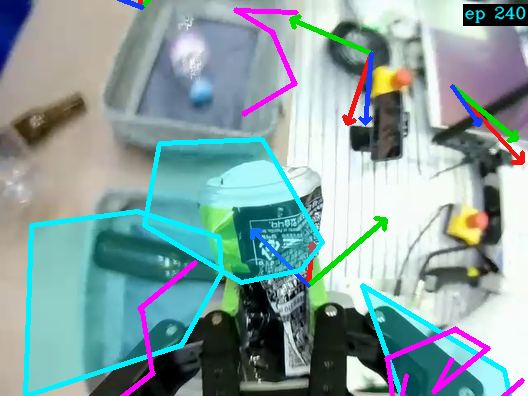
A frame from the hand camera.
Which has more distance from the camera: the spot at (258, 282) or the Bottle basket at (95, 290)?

The Bottle basket at (95, 290).

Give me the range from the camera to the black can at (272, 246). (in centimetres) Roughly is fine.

About 12 centimetres.

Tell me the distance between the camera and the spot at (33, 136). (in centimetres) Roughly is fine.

About 37 centimetres.

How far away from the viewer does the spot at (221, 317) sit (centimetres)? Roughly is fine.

About 11 centimetres.

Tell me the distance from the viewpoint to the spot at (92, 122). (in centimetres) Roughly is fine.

About 41 centimetres.

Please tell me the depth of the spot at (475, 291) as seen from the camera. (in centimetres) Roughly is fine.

About 57 centimetres.

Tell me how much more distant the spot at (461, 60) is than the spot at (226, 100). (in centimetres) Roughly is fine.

About 17 centimetres.

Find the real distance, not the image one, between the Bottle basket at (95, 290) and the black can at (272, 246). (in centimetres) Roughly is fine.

About 33 centimetres.

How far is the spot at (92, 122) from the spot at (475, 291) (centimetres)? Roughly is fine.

About 87 centimetres.

